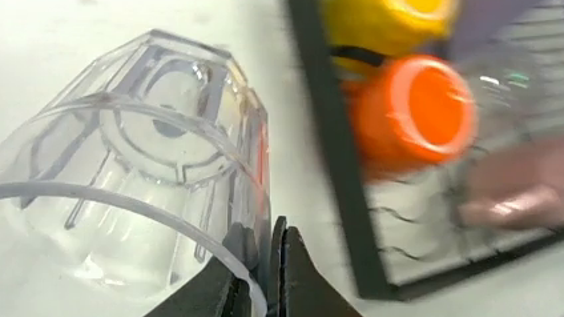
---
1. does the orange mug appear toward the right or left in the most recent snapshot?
right
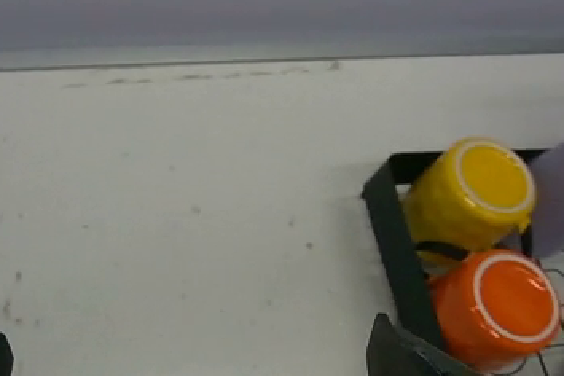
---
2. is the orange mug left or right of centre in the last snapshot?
right
